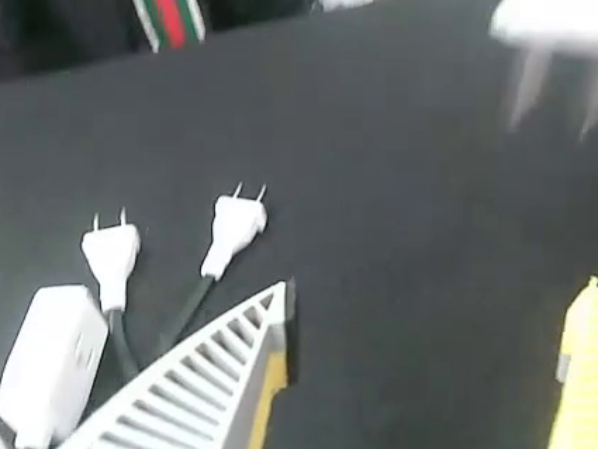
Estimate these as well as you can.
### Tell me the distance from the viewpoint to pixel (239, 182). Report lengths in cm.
Pixel (239, 182) sits about 35 cm away.

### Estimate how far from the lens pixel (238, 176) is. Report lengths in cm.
35 cm from the camera.

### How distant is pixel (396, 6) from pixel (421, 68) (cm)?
That's roughly 9 cm.

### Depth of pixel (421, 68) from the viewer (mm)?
That's 422 mm.

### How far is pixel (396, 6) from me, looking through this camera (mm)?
It's 483 mm away.

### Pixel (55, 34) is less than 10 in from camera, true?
No

